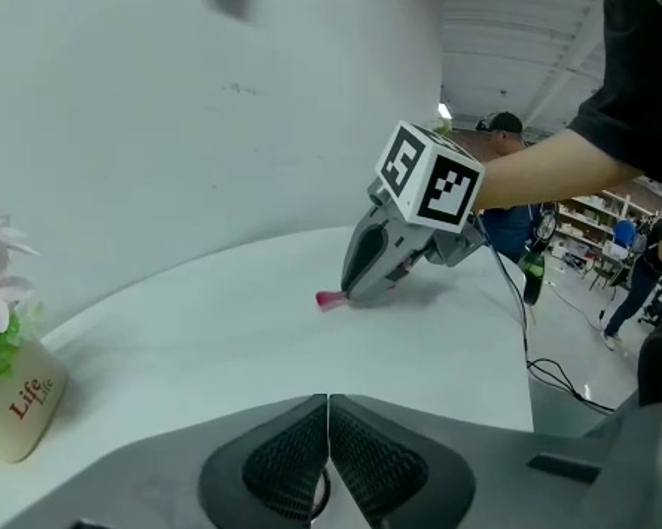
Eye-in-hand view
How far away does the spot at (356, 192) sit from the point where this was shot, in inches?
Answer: 33.0 in.
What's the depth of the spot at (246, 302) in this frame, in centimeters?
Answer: 28.1 cm.
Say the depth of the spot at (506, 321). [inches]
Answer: 10.6 in.
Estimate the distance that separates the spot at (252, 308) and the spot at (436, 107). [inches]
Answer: 80.8 in.
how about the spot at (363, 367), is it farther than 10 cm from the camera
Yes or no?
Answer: Yes.
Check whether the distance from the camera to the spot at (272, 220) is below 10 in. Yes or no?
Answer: No.
